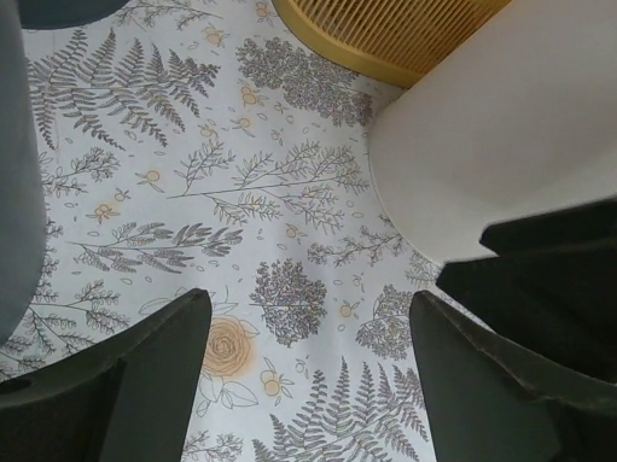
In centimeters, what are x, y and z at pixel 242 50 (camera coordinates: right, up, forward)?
(-5.6, 15.3, 40.1)

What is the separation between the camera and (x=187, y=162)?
0.34 m

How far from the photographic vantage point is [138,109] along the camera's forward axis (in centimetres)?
34.3

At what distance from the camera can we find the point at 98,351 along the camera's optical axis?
0.315 feet

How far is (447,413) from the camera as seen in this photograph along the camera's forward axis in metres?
0.11

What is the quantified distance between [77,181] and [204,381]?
153mm

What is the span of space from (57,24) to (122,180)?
125 mm

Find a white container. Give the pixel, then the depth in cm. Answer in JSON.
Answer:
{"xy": [547, 105], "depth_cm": 27.7}

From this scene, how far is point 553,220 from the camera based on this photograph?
0.798 ft

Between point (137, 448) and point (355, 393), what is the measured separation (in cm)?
26.2

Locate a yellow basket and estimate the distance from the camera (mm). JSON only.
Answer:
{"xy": [402, 3], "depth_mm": 386}

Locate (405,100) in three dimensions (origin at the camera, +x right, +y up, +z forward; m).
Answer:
(0.081, 0.109, 0.395)

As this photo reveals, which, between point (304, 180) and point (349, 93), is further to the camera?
point (349, 93)

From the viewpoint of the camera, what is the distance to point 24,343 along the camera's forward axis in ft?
0.87

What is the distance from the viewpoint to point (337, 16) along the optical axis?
0.41 m

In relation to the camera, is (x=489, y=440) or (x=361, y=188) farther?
(x=361, y=188)

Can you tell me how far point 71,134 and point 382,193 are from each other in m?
0.24

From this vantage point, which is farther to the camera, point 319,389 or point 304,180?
point 304,180

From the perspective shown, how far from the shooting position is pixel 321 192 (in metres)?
0.38
